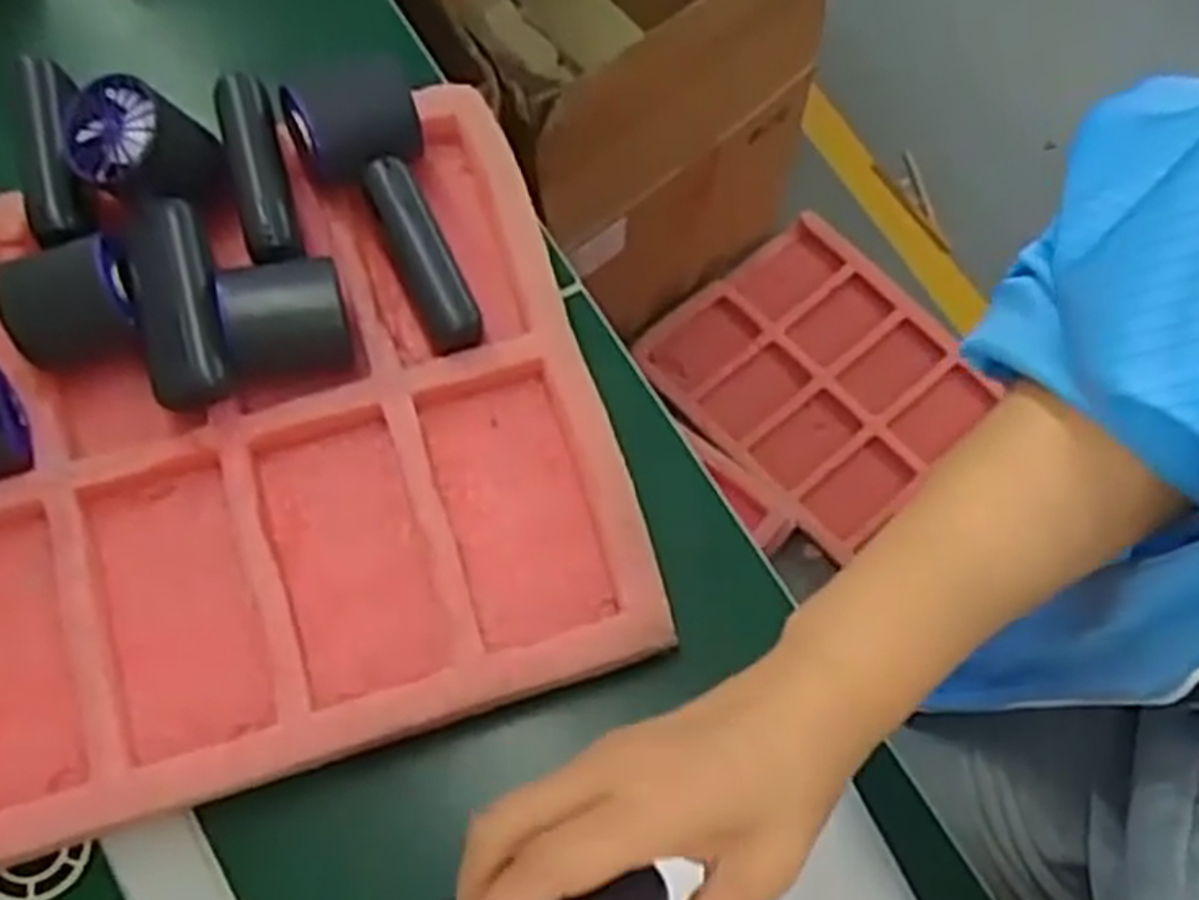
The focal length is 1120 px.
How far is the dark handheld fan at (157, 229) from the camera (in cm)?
53.8
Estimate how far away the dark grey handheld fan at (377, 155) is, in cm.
54.5
